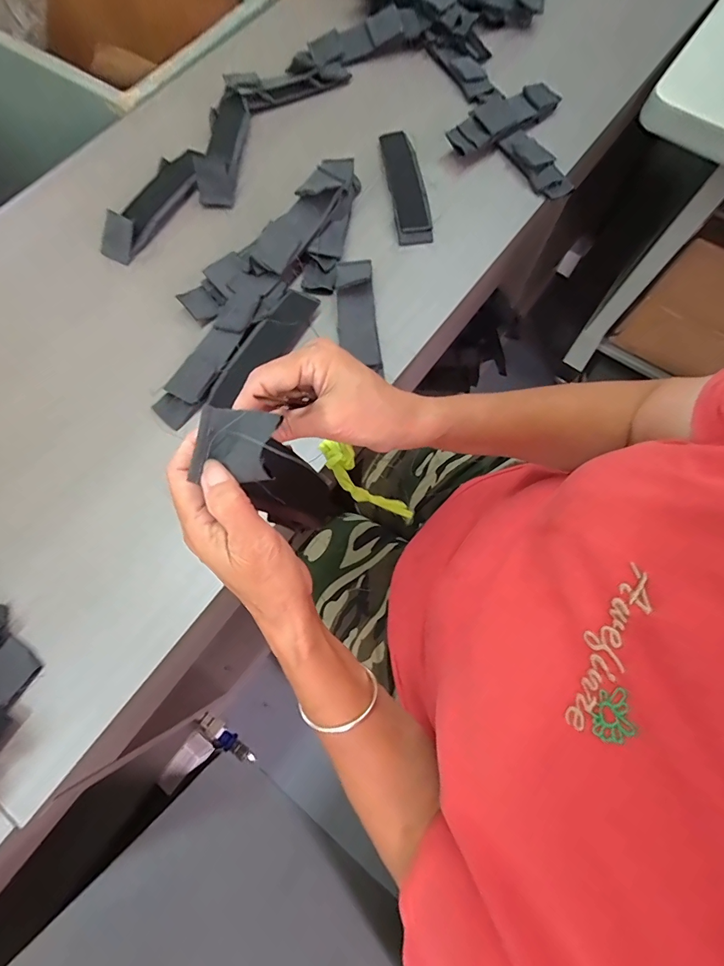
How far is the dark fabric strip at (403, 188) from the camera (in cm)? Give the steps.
Endpoints: (395, 131), (418, 245)
Physical size ≈ 16.2 cm
Size in pixels = √((418 − 395)² + (245 − 131)²) = 116 px
Focal length ≈ 410 px
Distance = focal length × physical size / size in pixels = 410 × 16.2 / 116 = 57.3 cm
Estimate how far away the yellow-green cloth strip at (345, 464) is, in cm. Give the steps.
Endpoints: (330, 440), (408, 523)
Physical size ≈ 10.3 cm
Size in pixels = √((408 − 330)² + (523 − 440)²) = 114 px
Distance = focal length × physical size / size in pixels = 410 × 10.3 / 114 = 37.0 cm
